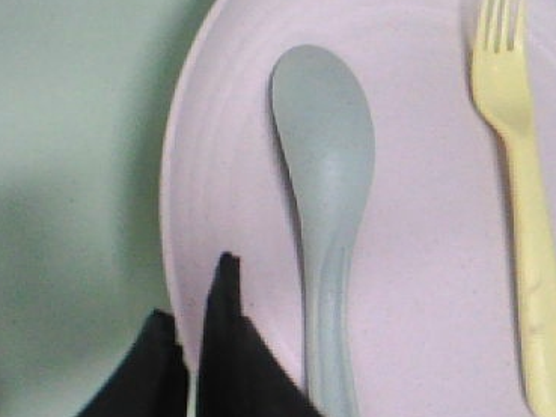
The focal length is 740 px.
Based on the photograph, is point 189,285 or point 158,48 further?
point 158,48

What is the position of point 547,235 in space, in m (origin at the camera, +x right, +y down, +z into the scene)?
(0.099, 0.010, 0.284)

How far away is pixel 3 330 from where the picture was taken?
201 millimetres

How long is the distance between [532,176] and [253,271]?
4.62 inches

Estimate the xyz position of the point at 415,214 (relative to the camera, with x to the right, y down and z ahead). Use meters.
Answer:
(0.049, 0.002, 0.270)

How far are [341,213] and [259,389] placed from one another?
151 millimetres

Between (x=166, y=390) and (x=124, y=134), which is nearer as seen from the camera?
(x=166, y=390)

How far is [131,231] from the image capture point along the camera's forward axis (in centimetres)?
22.1

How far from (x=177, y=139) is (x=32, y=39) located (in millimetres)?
56

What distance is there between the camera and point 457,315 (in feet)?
0.898

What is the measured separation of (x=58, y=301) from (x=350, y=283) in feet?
0.323

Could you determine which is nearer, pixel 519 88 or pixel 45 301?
pixel 45 301

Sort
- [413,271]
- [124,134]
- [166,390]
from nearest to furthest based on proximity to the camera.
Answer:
[166,390] < [124,134] < [413,271]

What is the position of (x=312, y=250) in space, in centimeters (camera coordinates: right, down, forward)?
(1.1, 1.3, 23.8)

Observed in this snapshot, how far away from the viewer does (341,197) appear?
0.241 meters

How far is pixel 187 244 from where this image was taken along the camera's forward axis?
0.205m

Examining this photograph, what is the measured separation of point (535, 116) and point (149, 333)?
0.231 m

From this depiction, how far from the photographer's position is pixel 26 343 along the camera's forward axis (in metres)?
0.203

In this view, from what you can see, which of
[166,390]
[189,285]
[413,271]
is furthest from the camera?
[413,271]

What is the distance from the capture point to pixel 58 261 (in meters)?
0.210

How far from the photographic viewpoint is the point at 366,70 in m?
0.266

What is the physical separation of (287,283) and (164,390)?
0.143 meters

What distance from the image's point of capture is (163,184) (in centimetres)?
19.5
